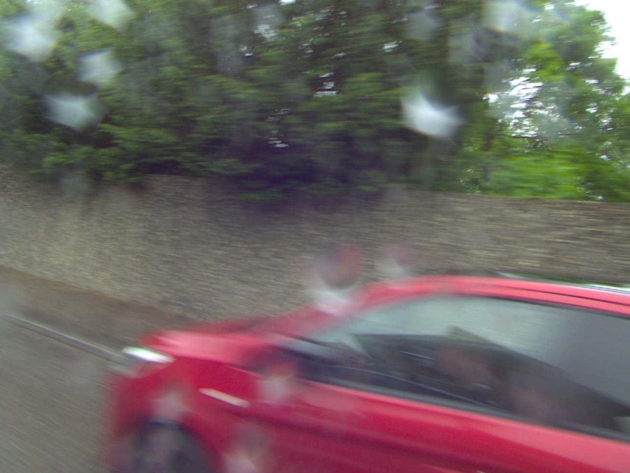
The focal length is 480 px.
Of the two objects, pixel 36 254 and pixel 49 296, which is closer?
pixel 49 296

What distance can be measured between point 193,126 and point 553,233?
4.27m

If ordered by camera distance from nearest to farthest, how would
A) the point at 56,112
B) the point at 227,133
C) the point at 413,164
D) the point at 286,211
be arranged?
the point at 227,133 < the point at 413,164 < the point at 286,211 < the point at 56,112

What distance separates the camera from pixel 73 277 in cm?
890

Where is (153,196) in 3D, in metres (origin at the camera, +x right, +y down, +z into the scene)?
(-2.82, -0.67, 8.19)

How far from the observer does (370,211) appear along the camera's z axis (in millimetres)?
6305

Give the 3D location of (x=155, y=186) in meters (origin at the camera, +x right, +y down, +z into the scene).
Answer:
(-2.79, -0.83, 8.18)

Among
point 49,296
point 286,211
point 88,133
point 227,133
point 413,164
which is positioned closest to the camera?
point 227,133

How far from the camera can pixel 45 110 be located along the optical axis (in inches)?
323

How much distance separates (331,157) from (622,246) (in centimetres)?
316

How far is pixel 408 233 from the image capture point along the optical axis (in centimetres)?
604

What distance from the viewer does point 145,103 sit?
5490 mm

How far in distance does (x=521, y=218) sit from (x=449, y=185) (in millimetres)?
1114

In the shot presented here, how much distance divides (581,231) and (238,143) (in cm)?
424

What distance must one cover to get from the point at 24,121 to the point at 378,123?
6.87 meters

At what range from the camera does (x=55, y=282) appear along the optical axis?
9.04 m

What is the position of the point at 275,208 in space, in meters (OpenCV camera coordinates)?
(-0.59, -0.39, 7.00)

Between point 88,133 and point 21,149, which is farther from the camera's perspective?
point 88,133

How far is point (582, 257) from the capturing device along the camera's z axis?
204 inches

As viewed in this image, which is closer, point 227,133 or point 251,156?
point 227,133

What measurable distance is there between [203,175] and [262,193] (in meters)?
0.87

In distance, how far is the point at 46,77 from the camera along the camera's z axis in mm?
7728

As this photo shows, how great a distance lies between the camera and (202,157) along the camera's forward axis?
19.6ft
